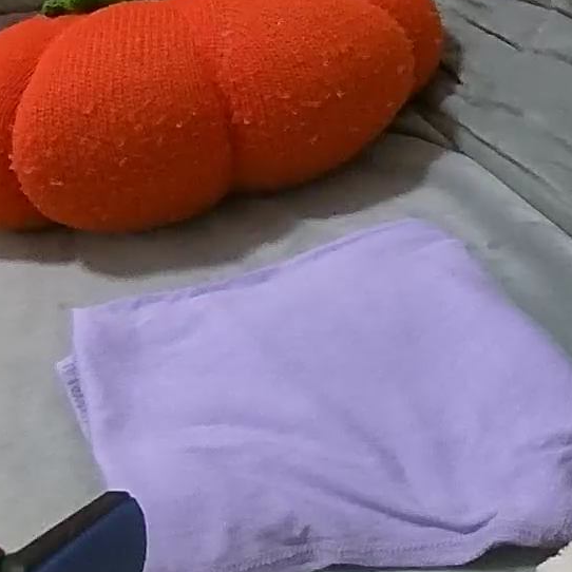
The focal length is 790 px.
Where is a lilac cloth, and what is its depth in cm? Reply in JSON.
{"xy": [351, 402], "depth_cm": 29.9}
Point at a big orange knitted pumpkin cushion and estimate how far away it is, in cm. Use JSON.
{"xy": [129, 116], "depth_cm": 37.6}
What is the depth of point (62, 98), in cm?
37.8
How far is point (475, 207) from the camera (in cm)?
41.2
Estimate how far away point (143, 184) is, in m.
0.396
